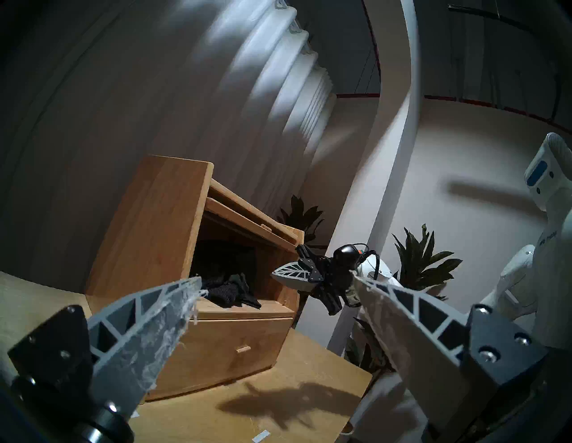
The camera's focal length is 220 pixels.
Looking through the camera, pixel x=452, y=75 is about 2.0 m away.
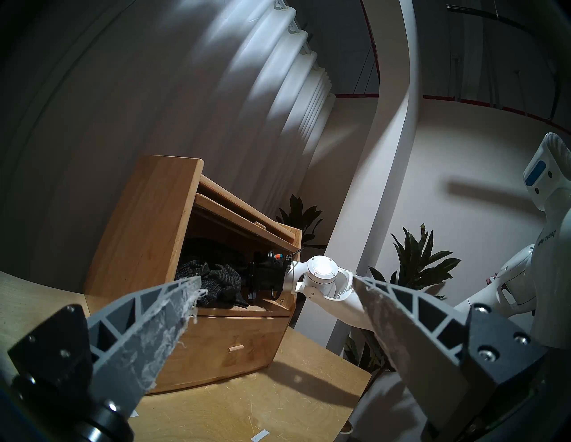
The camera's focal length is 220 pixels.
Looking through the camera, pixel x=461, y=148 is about 1.6 m away.
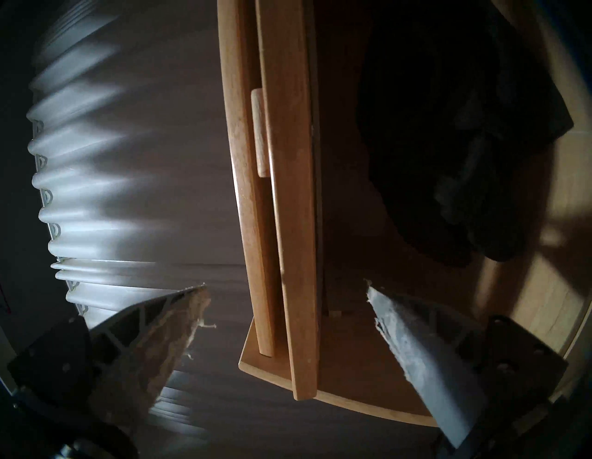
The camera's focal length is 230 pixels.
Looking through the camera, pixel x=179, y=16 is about 0.8 m away.
